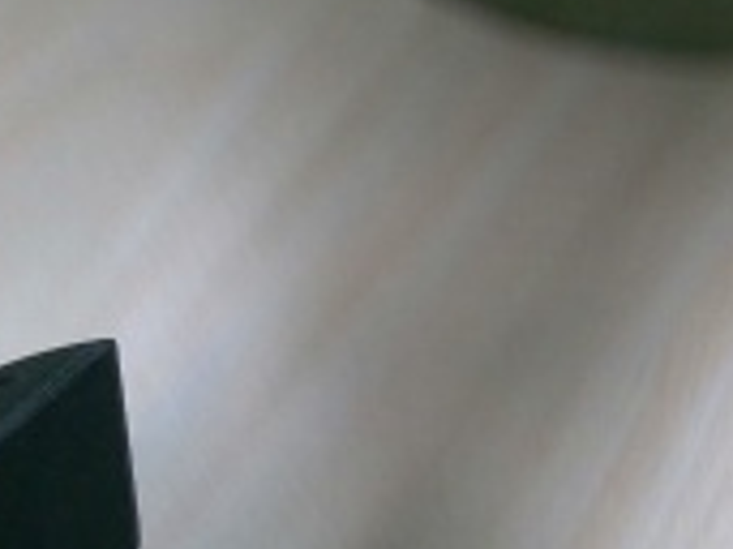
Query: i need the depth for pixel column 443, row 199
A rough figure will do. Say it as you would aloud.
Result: Six inches
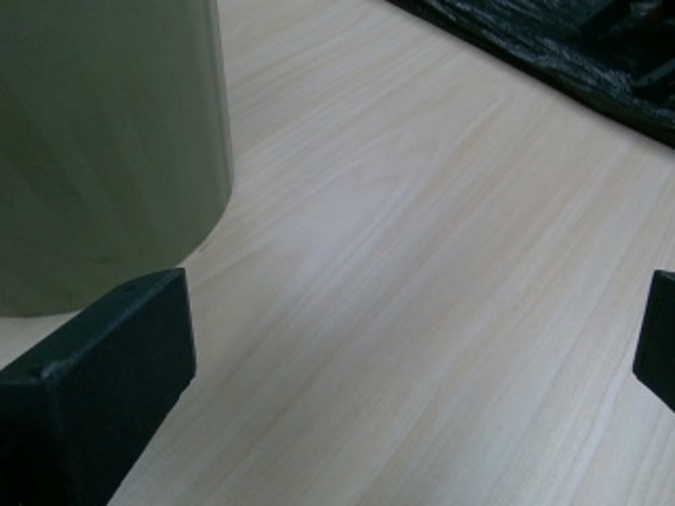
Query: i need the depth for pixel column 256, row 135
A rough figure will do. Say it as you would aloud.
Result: Eleven inches
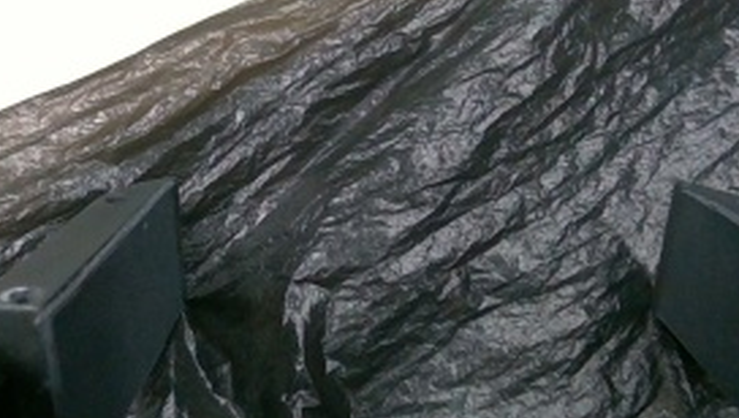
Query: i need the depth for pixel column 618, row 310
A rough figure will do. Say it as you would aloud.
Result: Four inches
